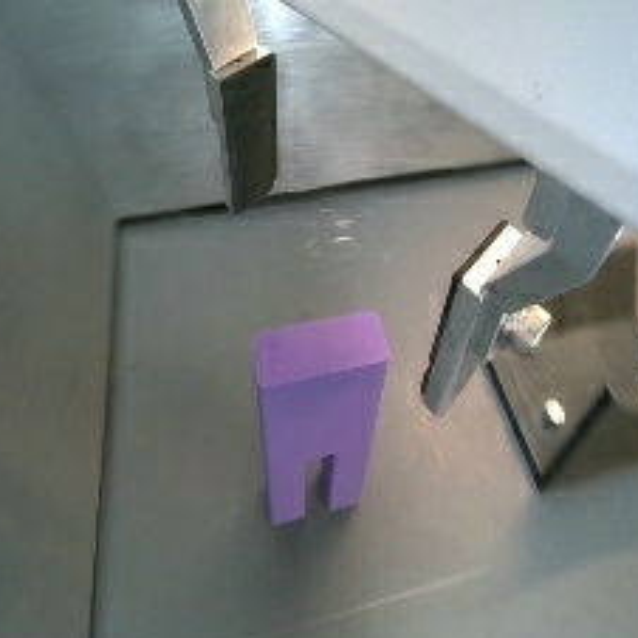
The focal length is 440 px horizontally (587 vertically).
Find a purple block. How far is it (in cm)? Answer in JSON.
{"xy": [320, 385], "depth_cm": 17.4}
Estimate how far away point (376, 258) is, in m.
0.346
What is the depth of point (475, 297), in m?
0.104
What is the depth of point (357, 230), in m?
0.361
